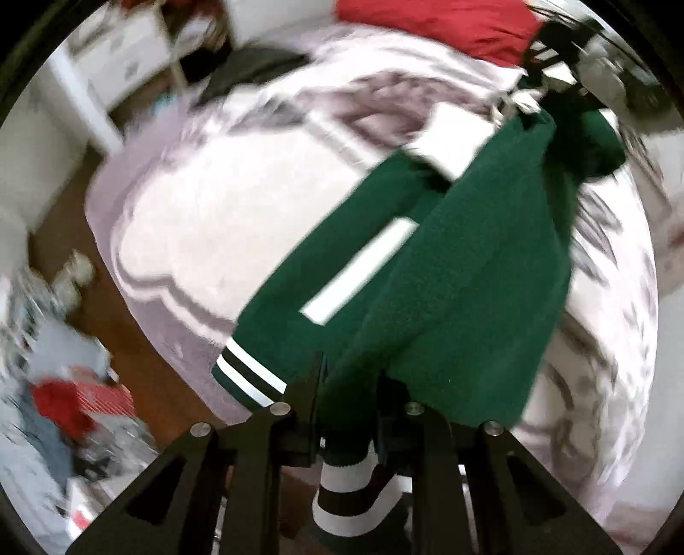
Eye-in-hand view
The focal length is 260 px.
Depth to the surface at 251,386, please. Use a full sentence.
Relative to the camera, the surface at 251,386 sits at a depth of 226 mm.
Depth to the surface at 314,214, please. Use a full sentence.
Relative to the camera, the surface at 314,214 sits at a depth of 313 mm.
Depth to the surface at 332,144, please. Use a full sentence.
Relative to the camera, the surface at 332,144 sits at a depth of 356 mm.
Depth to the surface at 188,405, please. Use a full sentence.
Relative to the camera, the surface at 188,405 sits at a depth of 709 mm.
